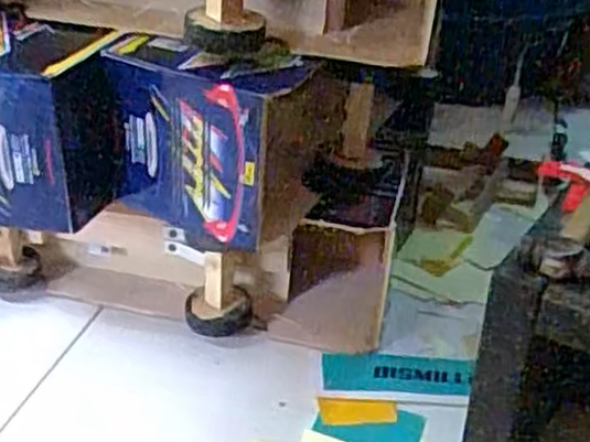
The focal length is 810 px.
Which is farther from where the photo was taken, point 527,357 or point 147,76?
point 147,76

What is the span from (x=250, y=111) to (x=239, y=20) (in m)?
0.079

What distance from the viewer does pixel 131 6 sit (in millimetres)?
664

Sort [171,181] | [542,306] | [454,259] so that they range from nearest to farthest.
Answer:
1. [542,306]
2. [171,181]
3. [454,259]

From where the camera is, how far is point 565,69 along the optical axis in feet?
4.175

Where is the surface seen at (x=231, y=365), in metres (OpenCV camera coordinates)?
(-0.057, 0.129, 0.721)

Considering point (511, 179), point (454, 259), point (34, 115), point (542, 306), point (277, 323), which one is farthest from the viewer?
point (511, 179)

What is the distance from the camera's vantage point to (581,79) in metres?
1.285

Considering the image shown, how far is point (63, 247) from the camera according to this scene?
0.790 metres

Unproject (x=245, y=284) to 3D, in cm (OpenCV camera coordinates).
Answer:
(-4.8, 6.2, 78.0)

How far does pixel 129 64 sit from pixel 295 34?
13.3cm

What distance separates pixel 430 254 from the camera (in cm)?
87.3

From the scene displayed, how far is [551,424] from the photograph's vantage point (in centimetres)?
54.6

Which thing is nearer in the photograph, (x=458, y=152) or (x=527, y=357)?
(x=527, y=357)

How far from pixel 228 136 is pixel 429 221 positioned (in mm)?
398

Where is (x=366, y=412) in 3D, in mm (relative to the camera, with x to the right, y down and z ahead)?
(59, 159, 676)

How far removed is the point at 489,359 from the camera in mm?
532

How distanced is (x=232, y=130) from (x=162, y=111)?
0.197 ft

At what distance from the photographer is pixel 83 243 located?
30.85 inches

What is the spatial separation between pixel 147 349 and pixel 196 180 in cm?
18.7

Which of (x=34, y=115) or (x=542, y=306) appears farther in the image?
(x=34, y=115)

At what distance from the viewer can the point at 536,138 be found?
1099 millimetres

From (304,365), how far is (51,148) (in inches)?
11.52
